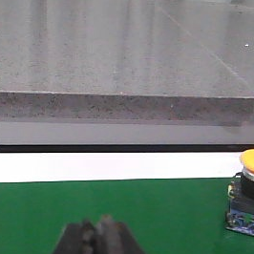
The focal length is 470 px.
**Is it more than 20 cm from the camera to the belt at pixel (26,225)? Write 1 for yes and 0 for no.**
1

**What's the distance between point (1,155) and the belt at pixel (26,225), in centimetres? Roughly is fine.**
About 24 cm.

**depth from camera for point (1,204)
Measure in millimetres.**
About 438 mm.

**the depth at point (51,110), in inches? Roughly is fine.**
About 25 in.

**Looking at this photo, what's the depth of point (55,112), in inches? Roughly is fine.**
About 25 in.

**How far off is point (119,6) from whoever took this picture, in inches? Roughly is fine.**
About 45 in.

